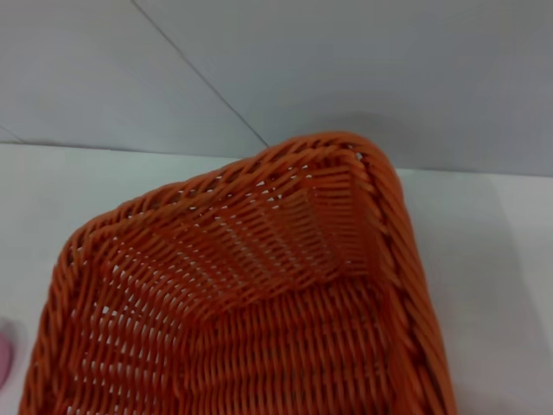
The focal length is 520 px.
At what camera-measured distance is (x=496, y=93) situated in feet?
0.80

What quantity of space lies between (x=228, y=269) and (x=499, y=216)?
0.17m

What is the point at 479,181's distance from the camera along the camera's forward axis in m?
0.32

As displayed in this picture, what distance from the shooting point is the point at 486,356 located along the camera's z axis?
10.70 inches

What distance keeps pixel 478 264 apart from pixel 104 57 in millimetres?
264

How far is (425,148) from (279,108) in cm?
9.1

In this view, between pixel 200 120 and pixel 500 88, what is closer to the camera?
pixel 500 88

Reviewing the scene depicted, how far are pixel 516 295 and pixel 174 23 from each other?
0.23m

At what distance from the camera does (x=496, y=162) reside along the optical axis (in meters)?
0.30

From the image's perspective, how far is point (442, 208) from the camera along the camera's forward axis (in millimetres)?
322

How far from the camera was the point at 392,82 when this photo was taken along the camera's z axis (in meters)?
0.26

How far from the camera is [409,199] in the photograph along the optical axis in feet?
1.09

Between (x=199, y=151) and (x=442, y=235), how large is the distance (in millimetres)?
215

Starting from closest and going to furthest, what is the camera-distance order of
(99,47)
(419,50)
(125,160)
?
(419,50)
(99,47)
(125,160)

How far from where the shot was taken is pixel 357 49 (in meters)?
0.25

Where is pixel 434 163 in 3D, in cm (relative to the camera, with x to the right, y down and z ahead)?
(9.3, -2.7, 32.1)

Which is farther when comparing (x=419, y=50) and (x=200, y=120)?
(x=200, y=120)

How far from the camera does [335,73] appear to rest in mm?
270

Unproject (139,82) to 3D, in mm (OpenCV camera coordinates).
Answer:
(-97, -86, 358)

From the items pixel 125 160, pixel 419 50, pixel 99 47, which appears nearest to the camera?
pixel 419 50

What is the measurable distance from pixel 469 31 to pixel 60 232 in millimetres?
417

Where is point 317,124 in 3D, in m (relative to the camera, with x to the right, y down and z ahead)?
(0.022, -0.052, 0.324)

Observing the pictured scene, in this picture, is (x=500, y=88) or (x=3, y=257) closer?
(x=500, y=88)
